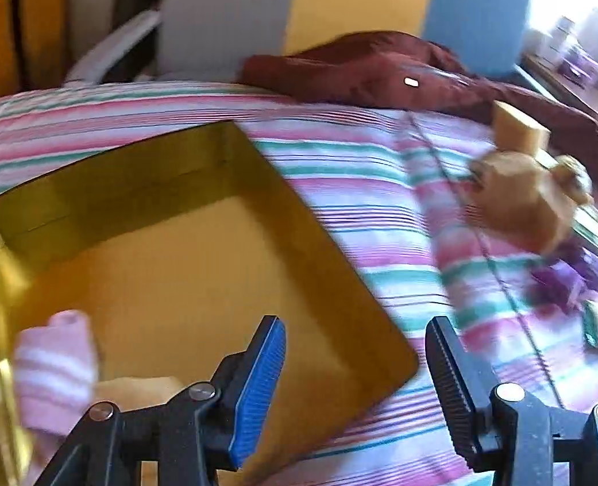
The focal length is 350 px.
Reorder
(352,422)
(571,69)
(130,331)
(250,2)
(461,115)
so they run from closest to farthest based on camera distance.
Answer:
(352,422) < (130,331) < (461,115) < (250,2) < (571,69)

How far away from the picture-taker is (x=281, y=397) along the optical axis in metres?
0.213

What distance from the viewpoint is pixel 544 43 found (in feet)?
3.138

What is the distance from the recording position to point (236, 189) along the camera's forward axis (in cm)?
33.0

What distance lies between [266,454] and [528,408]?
0.170 m

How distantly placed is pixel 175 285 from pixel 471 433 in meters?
0.234

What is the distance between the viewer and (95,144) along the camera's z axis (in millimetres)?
356

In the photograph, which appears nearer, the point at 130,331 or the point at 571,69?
the point at 130,331

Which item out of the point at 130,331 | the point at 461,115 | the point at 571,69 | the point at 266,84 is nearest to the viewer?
the point at 130,331

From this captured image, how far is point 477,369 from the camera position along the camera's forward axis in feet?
0.270

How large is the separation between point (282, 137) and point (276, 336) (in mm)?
317

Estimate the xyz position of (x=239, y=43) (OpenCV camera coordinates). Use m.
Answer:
(-0.181, -0.541, 0.857)

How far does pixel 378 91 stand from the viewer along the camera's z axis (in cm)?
43.6

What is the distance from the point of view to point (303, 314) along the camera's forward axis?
9.98 inches

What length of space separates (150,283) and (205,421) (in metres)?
0.203

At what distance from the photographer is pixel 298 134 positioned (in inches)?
15.74

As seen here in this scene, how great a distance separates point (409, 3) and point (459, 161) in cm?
68.4

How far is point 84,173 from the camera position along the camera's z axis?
27.1 centimetres

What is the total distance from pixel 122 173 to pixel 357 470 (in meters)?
0.300

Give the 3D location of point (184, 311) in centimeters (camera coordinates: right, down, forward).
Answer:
(-8.4, 4.9, 24.5)

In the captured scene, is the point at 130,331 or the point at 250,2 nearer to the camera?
the point at 130,331

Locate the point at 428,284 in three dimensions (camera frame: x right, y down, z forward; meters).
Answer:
(0.108, 0.036, 0.284)

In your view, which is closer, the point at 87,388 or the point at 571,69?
the point at 87,388
